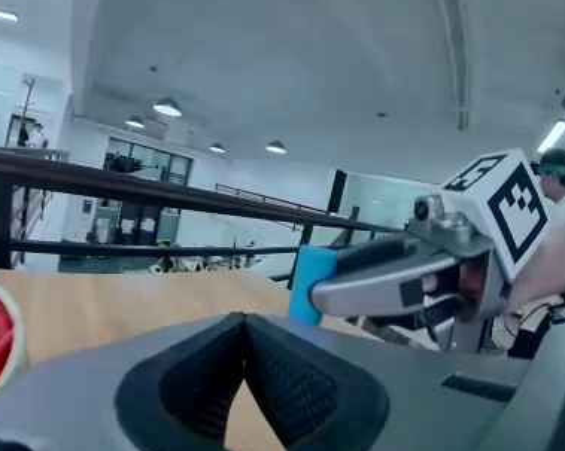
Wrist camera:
camera to the spot at (x=254, y=404) distance pls
About 0.30 metres from the camera.
Straight-line distance, the spot at (x=40, y=222) to the spot at (x=324, y=142)?
I get 5.84 metres.
I'd like to know which is nearer the camera: the spot at (x=349, y=70) or the spot at (x=46, y=171).
The spot at (x=46, y=171) is closer.
Looking at this photo, what's the depth of the spot at (x=260, y=293)?
Somewhere near 0.71 metres.
How much distance separates the camera from the spot at (x=40, y=222)?
Looks like 1.73 metres.
Give me the depth of the spot at (x=324, y=142).
5.53 metres, roughly.
I'd like to know the distance between the spot at (x=254, y=404) and the spot at (x=260, y=293).
Best guess: 0.41 metres.
i need the depth for the spot at (x=93, y=232)
Approximately 5.28 metres.
